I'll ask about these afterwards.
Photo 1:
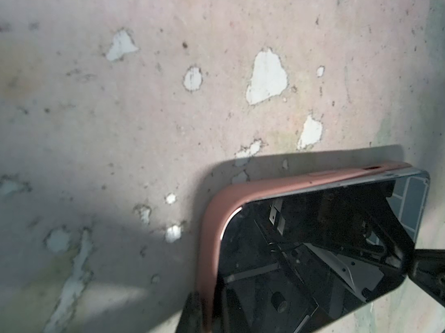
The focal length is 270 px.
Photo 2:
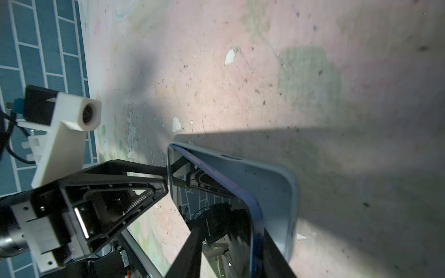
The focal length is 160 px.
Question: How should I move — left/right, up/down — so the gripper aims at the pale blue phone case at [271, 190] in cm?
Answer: Right: 3.5 centimetres; up: 0.7 centimetres.

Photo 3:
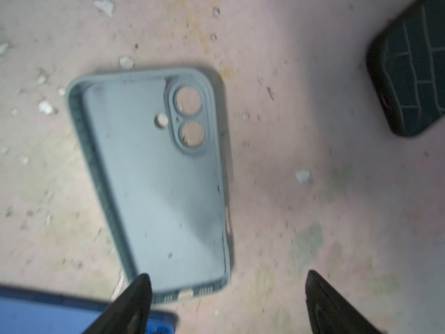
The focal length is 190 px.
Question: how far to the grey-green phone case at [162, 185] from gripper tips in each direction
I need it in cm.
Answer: Left: 4.0 centimetres; up: 2.6 centimetres; forward: 4.7 centimetres.

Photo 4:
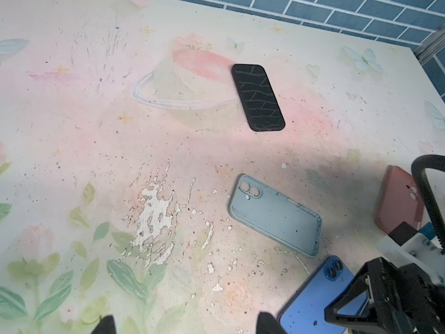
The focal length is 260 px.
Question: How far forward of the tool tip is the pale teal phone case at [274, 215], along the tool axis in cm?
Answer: About 28.0 centimetres.

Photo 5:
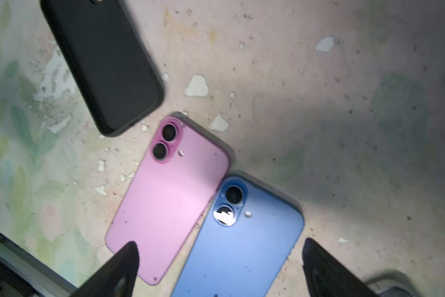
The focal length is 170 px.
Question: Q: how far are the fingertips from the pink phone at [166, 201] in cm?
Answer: About 8.4 centimetres.

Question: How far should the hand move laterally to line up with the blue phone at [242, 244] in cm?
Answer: Right: 2.2 centimetres.

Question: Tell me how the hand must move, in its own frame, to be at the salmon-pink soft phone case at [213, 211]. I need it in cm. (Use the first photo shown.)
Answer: Right: 0.2 centimetres; up: 2.6 centimetres; forward: 1.3 centimetres.

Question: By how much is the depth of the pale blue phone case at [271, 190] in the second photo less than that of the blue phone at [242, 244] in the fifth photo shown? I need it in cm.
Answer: 3.0 centimetres.

